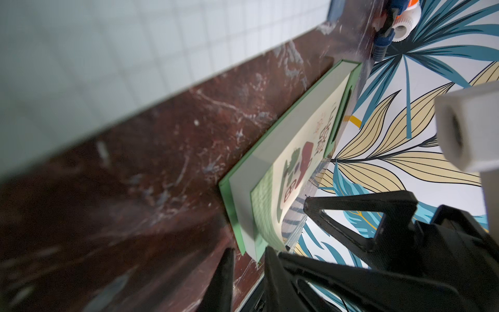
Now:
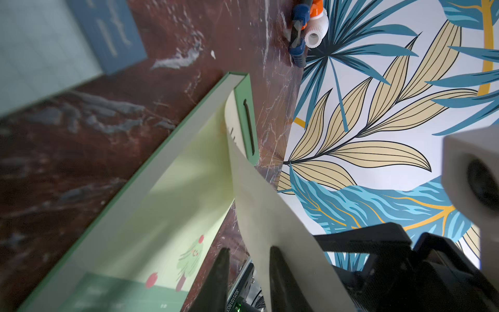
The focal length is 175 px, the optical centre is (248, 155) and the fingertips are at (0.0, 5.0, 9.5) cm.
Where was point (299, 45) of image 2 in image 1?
[389, 35]
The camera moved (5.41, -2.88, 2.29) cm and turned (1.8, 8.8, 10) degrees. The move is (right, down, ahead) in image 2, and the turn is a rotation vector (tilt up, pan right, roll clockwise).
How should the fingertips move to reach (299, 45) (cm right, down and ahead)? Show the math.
Match in image 1: (389, 35)
Lens distortion: small
Corrected for the turn = (389, 35) rotated by (-1.8, -8.8, -10) degrees = (328, 36)
Disparity in x = 328 − 299 = 29 px
Pixels from centre = 328 − 248 = 80 px
Depth = (focal length × move right − pixels from centre × move ahead) / disparity = (175 × 5.41 − 80 × 2.29) / 29 = (946.75 − 183.2) / 29 = 763.55 / 29 = 26.3 cm
Right of the camera ≈ 7.7 cm
Down from the camera ≈ -15.5 cm
Offset = (right, down, depth) − fingertips = (7.7, -15.5, 26.3) − (0.0, 5.0, 9.5) = (7.7, -20.5, 16.8) cm
Between the fingers? no
